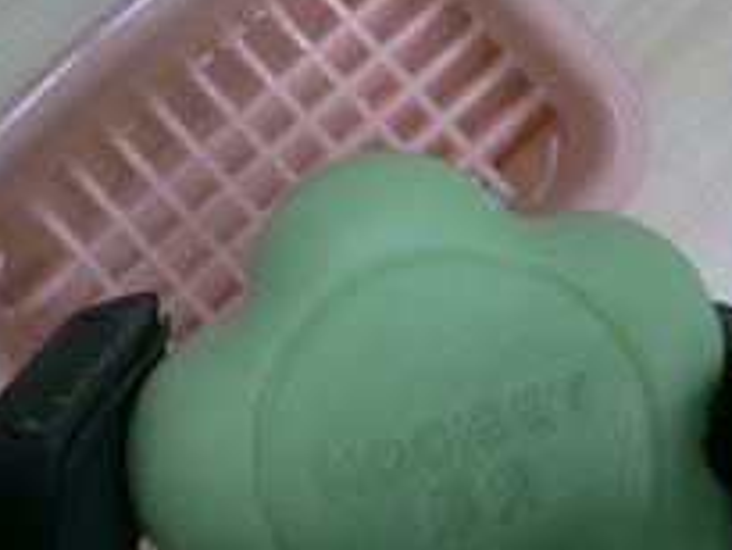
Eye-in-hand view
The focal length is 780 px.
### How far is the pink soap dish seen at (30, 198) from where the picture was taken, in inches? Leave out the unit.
5.7

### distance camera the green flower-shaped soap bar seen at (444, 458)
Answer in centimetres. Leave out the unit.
7.3

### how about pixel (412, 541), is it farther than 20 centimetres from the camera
no

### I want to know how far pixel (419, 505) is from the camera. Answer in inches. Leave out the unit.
2.9

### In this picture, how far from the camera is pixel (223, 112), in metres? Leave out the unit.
0.156

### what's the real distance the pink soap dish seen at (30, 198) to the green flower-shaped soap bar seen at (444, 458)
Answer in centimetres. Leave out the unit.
10.6

